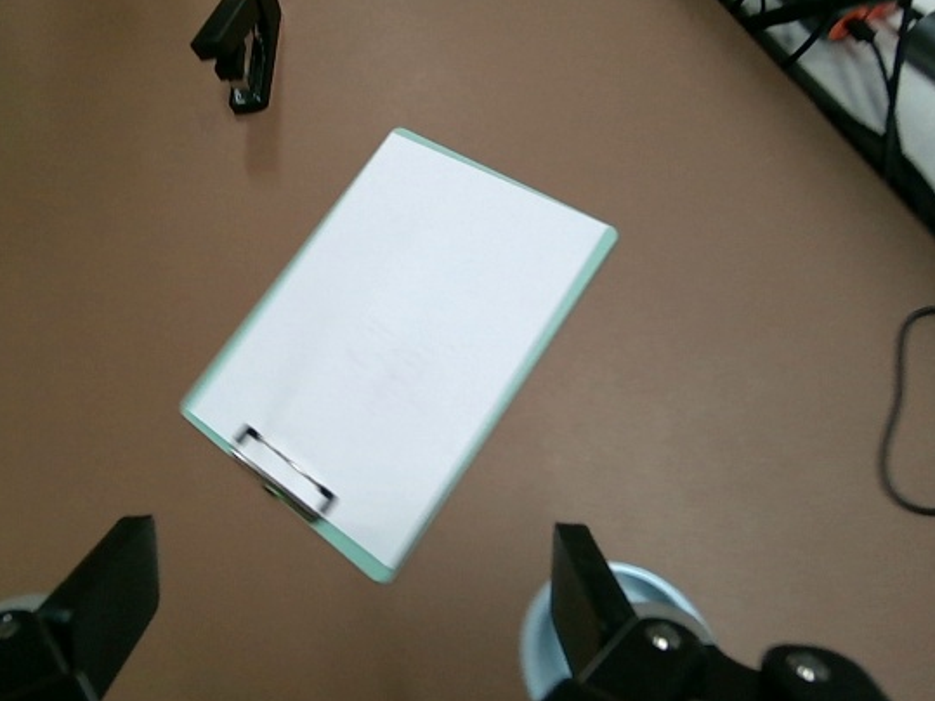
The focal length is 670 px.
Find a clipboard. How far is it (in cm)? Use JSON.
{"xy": [375, 366], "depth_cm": 51.5}
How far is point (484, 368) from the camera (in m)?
0.492
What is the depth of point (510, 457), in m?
0.465
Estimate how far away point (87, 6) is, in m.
0.796
